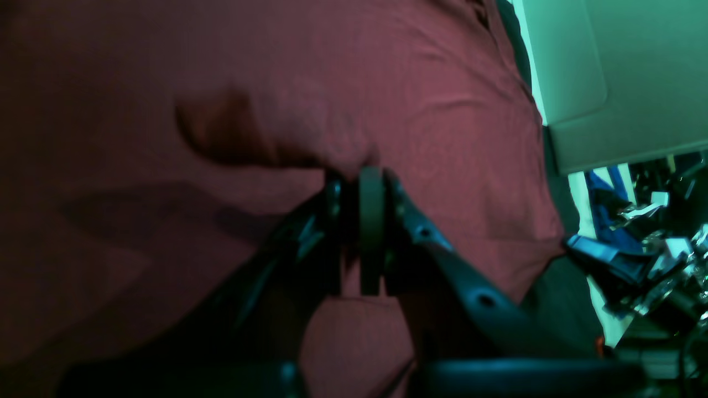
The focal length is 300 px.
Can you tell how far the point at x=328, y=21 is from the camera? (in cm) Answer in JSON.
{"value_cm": 26.5}
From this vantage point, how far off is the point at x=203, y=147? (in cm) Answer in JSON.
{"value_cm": 17.5}
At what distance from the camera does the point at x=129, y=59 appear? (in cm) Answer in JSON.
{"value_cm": 15.8}
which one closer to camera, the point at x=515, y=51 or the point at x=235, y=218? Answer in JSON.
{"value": "point at x=235, y=218"}
